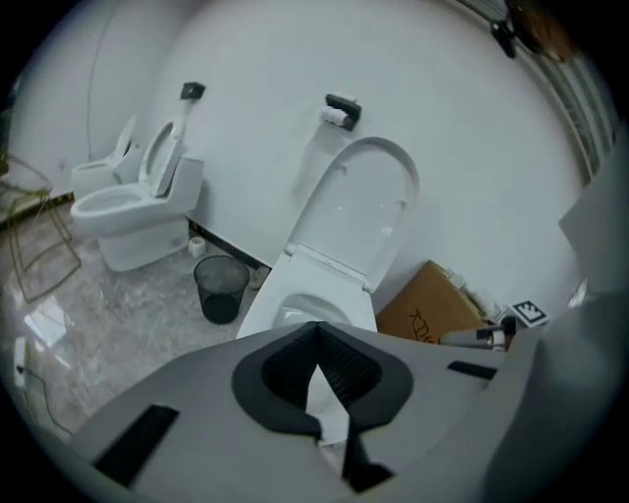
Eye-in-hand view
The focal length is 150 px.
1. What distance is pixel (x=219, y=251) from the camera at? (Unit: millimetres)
The camera is 1007 mm from pixel (x=219, y=251).
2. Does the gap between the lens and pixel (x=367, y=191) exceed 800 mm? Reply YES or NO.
NO
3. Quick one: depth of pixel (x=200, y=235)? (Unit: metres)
I'd estimate 1.046 m.
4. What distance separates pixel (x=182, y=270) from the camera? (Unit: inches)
I'd say 28.5 in.
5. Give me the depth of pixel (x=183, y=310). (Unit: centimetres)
Its depth is about 55.1 cm.
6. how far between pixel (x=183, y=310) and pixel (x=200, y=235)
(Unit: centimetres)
Best guess: 71.1 cm.
